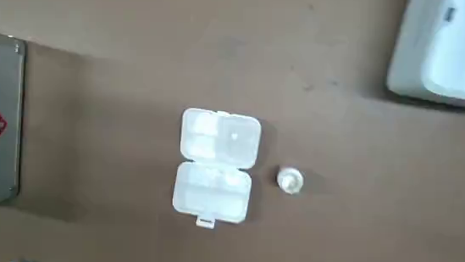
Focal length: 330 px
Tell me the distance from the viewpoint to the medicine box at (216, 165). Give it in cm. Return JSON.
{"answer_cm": 47.5}
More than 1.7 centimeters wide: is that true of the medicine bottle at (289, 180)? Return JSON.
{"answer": true}
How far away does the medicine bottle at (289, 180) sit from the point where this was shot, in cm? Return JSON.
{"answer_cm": 43.4}
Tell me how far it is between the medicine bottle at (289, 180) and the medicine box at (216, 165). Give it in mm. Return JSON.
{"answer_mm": 107}
